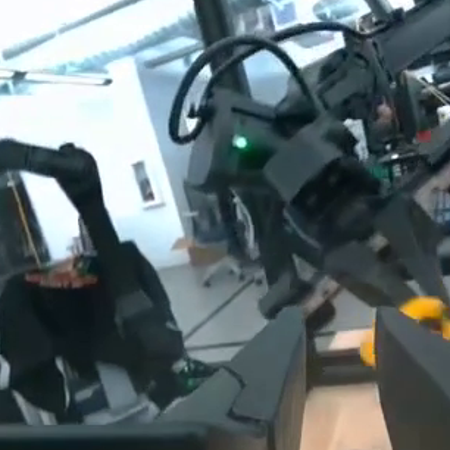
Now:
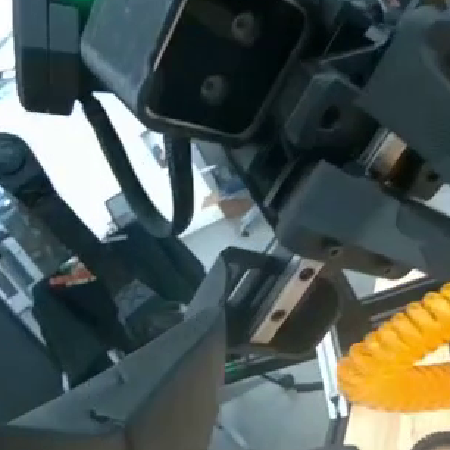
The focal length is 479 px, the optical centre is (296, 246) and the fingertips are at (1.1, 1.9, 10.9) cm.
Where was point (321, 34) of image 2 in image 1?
[359, 185]
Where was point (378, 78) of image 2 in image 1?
[386, 211]
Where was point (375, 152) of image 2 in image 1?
[373, 241]
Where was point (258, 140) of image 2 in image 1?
[321, 222]
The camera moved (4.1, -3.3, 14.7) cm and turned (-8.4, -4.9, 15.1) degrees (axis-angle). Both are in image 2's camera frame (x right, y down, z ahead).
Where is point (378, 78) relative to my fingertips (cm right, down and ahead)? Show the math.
Same point in image 1: (386, 211)
Lens distortion: small, but the shift is too small to rely on once the turn is undone
Depth by eye ≈ 12.0 cm
Right of the camera = (x - centre x) * depth / focal length = (378 - 296) * 12.0 / 479 = 2.1 cm
Down from the camera = (y - centre y) * depth / focal length = (78 - 246) * 12.0 / 479 = -4.2 cm
From the fingertips = (right, down, depth) - fingertips = (2.1, -4.2, 12.0) - (1.1, 1.9, 10.9) = (1.0, -6.1, 1.1) cm
Between the fingers? no
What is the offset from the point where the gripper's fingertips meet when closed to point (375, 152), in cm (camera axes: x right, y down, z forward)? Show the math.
Same point in image 1: (373, 241)
Lens distortion: small
With the camera's turn undone = (373, 241) rotated by (8.4, 4.9, -15.1) degrees = (403, 144)
Shift in x = 403 - 375 = 28 px
Pixels from centre = 403 - 296 = 107 px
Depth = (focal length * move right - pixels from centre * move ahead) / shift = (479 * 4.1 - 107 * 14.7) / 28 = (1963.9 - 1572.9) / 28 = 391 / 28 = 14.0 cm
Right of the camera = (x - centre x) * depth / focal length = (375 - 296) * 14.0 / 479 = 2.3 cm
Down from the camera = (y - centre y) * depth / focal length = (152 - 246) * 14.0 / 479 = -2.7 cm
From the fingertips = (right, down, depth) - fingertips = (2.3, -2.7, 14.0) - (1.1, 1.9, 10.9) = (1.2, -4.6, 3.1) cm
Between the fingers? no
